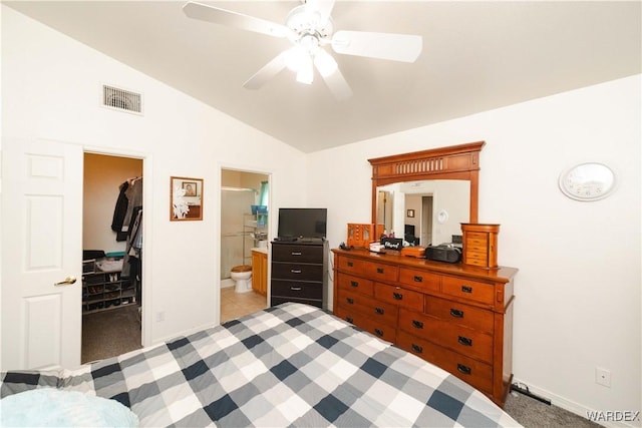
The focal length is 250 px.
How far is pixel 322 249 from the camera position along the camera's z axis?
3082 millimetres

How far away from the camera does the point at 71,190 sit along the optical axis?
2035mm

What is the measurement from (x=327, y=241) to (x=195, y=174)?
1839 mm

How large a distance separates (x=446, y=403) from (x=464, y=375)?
1.16 m

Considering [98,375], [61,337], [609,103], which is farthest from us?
[61,337]

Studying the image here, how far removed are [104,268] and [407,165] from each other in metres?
4.03

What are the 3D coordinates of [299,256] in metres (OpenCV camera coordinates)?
(-0.27, 0.53, 3.12)

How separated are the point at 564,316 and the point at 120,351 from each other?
12.6 feet

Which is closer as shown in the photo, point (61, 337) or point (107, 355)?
point (61, 337)

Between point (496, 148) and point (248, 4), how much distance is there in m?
2.17

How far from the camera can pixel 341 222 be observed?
11.1 feet

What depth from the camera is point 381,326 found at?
7.63 feet

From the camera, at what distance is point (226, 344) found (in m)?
1.40

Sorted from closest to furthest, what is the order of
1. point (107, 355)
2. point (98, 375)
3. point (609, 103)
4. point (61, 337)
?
point (98, 375), point (609, 103), point (61, 337), point (107, 355)

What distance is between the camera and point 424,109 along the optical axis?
2.28 m

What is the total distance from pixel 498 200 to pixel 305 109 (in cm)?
201

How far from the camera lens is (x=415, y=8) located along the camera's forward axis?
136 cm

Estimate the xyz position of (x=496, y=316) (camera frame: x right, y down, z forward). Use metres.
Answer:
(1.20, 0.70, 1.70)

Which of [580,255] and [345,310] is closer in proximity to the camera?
[580,255]

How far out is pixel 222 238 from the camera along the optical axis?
453 centimetres

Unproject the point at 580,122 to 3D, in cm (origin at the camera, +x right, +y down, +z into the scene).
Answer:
(184, -65, 176)

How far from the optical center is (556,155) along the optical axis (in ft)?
6.07

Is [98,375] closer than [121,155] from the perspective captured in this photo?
Yes
